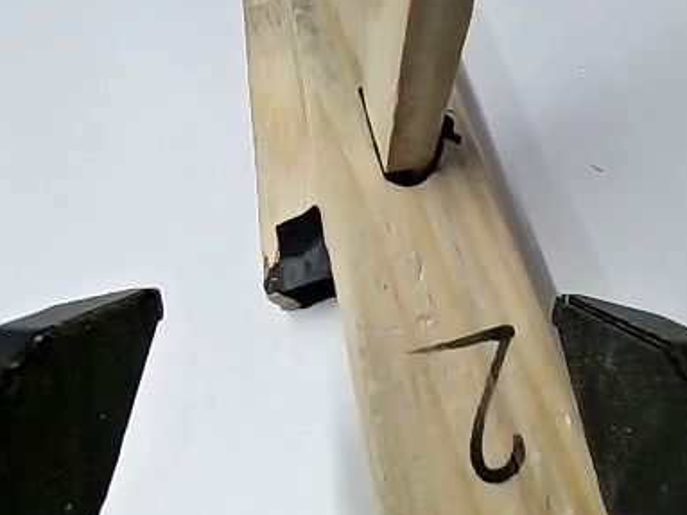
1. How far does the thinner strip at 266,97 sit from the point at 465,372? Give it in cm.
10.3 centimeters
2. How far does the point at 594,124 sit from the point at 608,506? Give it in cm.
9.2 centimeters
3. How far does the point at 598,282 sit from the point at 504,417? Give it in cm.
4.1 centimeters
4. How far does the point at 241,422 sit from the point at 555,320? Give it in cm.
8.0 centimeters
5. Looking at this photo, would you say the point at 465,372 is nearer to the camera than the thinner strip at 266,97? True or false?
True
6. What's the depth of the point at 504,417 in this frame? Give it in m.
0.099 meters
